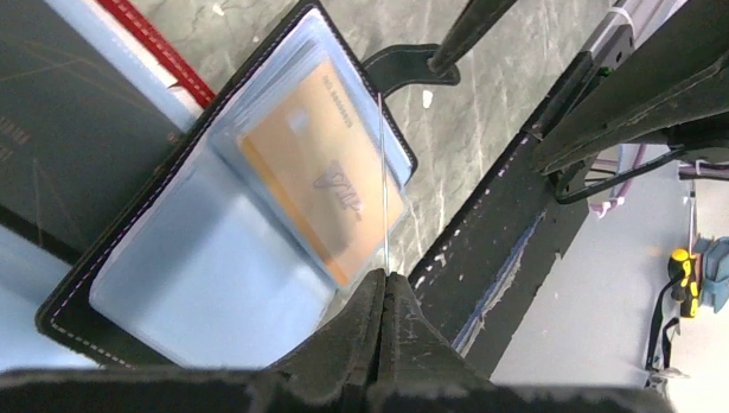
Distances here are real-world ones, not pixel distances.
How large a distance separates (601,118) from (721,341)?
1.008m

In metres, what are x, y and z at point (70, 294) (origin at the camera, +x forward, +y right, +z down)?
(0.151, -0.083, 0.025)

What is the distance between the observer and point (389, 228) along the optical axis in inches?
10.00

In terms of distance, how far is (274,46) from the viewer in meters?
0.204

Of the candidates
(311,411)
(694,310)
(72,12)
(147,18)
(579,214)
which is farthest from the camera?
(694,310)

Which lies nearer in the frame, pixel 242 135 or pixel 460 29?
pixel 460 29

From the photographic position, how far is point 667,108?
0.124 meters

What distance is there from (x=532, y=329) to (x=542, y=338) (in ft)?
0.074

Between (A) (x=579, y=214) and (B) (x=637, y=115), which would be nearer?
(B) (x=637, y=115)

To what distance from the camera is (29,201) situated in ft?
0.491

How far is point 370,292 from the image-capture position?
0.121 metres

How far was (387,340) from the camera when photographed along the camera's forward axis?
0.305ft

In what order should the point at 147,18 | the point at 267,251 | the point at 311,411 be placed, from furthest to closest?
the point at 267,251, the point at 147,18, the point at 311,411

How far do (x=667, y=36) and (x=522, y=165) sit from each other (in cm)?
22.5

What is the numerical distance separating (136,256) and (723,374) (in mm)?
1099

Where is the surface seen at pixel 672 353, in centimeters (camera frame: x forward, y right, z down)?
(75.6, 48.6, 23.1)

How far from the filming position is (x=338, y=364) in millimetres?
81

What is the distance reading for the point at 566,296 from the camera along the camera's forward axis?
1.447 ft

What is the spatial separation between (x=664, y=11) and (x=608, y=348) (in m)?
0.396

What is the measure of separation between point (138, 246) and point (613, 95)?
151 millimetres

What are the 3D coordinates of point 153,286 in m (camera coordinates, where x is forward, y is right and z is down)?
(0.169, -0.067, 0.026)

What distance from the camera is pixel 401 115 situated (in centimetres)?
27.0

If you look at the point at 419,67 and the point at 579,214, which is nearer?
the point at 419,67
